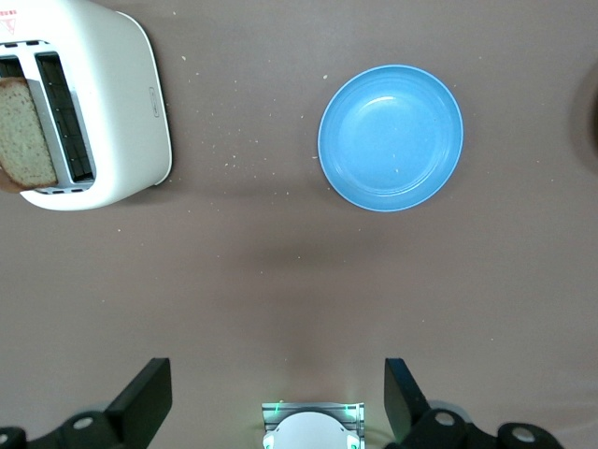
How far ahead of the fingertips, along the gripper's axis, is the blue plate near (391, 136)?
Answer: 37 cm
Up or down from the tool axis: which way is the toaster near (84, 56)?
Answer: up
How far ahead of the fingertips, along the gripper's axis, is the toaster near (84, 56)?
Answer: 21 cm
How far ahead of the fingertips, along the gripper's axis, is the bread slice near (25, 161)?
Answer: 20 cm
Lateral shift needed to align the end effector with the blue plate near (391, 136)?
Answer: 14 cm right
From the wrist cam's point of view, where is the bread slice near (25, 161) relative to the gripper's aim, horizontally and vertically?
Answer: 26 cm left; 11 cm up
